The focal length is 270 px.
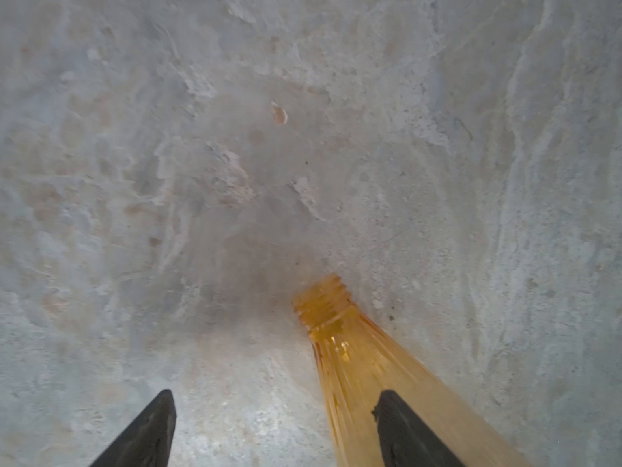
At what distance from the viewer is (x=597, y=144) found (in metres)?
0.18

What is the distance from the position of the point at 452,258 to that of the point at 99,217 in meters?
0.19

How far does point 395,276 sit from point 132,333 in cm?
14.0

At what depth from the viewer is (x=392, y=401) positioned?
8.8 cm

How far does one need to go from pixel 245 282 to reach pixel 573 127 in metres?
0.21

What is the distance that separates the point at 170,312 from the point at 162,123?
89mm

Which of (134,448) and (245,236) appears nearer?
(134,448)

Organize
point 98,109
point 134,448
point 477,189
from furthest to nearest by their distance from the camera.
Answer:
point 477,189
point 98,109
point 134,448

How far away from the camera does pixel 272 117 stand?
144 mm

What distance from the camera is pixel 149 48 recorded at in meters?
0.13

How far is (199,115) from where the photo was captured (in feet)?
0.45

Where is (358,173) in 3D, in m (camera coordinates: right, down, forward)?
(0.024, -0.029, 0.153)

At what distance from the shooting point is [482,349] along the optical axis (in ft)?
0.54

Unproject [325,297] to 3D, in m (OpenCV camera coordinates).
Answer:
(0.007, 0.032, 0.146)

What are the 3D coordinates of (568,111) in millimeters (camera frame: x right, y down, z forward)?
(146, -65, 182)

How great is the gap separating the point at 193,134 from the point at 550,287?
8.45 inches

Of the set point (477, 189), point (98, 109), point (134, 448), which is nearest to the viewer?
point (134, 448)

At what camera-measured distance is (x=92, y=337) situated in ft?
0.39

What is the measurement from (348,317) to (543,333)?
11.6 centimetres

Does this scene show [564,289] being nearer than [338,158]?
No

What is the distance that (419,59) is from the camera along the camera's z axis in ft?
0.54

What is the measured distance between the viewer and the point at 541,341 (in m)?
0.17
